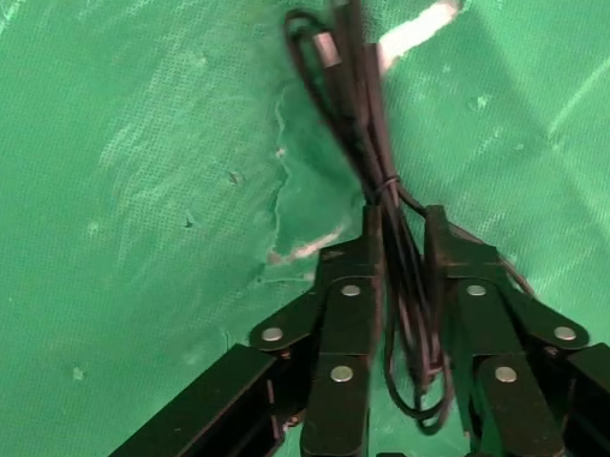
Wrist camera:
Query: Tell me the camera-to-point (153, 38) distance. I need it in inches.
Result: 6.9 inches.
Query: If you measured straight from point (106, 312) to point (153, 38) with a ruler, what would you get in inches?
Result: 3.5 inches.
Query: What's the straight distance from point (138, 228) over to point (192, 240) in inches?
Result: 0.7 inches.
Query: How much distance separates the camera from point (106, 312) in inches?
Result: 7.0 inches.
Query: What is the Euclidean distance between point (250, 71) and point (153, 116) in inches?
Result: 1.4 inches.
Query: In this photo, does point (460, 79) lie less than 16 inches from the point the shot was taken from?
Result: Yep.
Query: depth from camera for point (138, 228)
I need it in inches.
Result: 7.0 inches.
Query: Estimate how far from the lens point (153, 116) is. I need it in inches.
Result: 6.9 inches.
